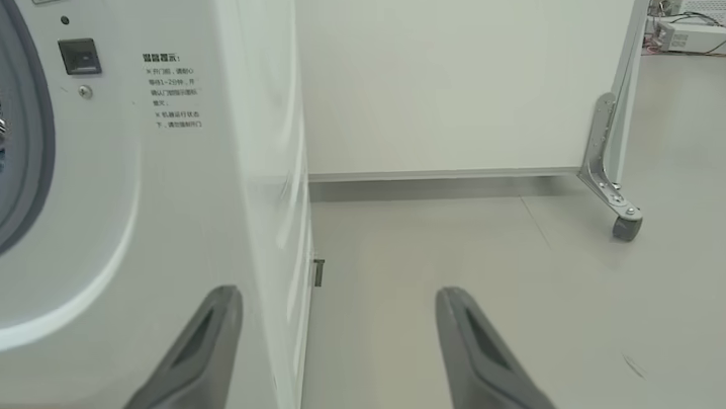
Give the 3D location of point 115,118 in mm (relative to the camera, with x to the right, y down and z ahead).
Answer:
(-159, -55, 313)

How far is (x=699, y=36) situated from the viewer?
2208 millimetres

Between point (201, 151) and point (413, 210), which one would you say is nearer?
point (201, 151)

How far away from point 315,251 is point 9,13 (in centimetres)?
67.4

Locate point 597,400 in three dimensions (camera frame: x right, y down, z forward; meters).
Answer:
(0.300, 0.252, 0.635)

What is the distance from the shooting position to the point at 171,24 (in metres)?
0.275

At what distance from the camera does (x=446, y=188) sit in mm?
1140

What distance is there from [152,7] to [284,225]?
0.271m

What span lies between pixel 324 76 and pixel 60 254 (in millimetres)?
645

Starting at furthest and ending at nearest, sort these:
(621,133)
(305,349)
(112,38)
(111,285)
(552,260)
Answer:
(621,133)
(552,260)
(305,349)
(111,285)
(112,38)

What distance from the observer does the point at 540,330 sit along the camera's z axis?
0.749 metres

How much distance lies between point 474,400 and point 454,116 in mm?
947

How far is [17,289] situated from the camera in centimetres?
37.8

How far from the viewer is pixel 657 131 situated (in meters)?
1.461

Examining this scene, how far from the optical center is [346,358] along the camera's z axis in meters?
0.680

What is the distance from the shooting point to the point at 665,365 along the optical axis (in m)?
0.694

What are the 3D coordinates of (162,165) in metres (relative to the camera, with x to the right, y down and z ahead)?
(-0.129, -0.025, 0.313)

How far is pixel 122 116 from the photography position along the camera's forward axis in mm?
311

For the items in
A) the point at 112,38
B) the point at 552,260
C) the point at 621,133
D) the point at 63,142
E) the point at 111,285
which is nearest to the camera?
the point at 112,38

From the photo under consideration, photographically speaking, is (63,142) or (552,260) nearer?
(63,142)

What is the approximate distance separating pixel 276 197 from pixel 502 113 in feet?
2.197

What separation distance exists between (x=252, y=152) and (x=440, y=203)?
77.3cm

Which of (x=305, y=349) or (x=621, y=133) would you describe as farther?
(x=621, y=133)
